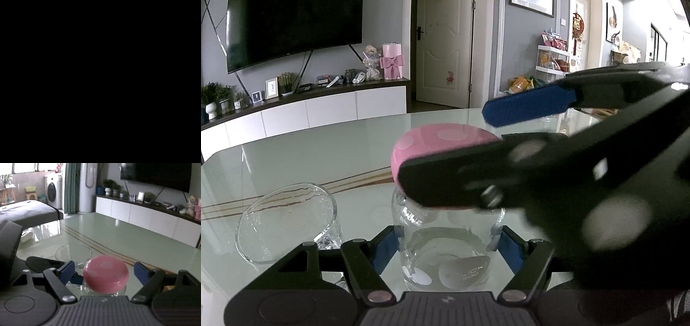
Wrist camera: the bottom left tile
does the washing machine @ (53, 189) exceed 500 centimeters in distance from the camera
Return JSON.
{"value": false}
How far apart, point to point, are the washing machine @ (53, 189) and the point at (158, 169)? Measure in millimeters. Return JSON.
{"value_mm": 2310}
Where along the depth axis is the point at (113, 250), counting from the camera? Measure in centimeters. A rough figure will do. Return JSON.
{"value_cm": 46}
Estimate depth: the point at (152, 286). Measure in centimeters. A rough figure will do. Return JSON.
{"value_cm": 7}
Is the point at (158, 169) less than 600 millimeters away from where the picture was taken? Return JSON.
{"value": false}
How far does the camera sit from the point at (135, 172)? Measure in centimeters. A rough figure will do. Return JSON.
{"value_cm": 180}
